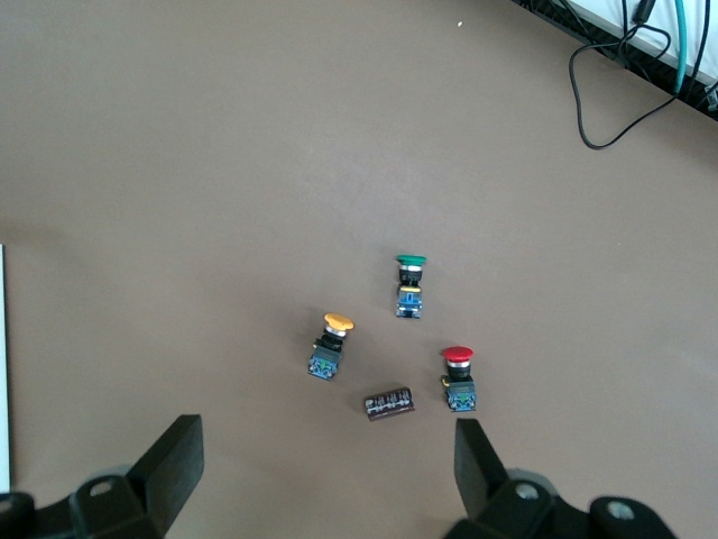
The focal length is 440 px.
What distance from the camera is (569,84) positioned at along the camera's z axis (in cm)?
55.7

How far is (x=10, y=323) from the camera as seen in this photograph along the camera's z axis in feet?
1.928

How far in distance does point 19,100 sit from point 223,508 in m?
0.614

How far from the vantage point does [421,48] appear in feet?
1.827

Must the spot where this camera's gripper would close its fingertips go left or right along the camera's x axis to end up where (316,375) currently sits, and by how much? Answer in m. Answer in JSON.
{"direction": "left", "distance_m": 0.047}

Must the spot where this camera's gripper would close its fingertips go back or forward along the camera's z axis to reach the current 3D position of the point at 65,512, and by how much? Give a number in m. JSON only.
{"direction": "back", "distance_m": 0.060}

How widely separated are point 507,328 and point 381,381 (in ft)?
0.596

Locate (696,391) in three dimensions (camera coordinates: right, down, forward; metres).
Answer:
(0.448, 0.161, 0.577)

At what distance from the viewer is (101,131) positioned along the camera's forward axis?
0.570 meters

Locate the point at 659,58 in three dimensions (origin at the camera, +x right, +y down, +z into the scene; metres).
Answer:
(0.387, -0.276, 0.560)

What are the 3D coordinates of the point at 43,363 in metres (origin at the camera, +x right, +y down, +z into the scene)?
(-0.438, 0.126, 0.590)

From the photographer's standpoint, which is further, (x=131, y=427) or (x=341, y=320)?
(x=131, y=427)

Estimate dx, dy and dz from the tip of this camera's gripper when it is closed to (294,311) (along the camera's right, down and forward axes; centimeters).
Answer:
(-7.9, -0.6, 41.6)

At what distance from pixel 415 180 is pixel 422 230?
6.6 cm

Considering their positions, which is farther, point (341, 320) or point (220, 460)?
point (220, 460)

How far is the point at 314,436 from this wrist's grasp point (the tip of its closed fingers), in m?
0.460

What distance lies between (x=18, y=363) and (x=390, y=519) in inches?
21.87

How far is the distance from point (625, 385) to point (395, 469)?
0.330 metres

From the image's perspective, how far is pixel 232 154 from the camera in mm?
569

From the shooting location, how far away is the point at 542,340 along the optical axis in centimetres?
57.6

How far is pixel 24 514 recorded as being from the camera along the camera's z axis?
0.319 feet

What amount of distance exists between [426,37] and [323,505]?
0.640 m

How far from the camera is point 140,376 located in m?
0.589

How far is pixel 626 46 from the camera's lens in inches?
21.96
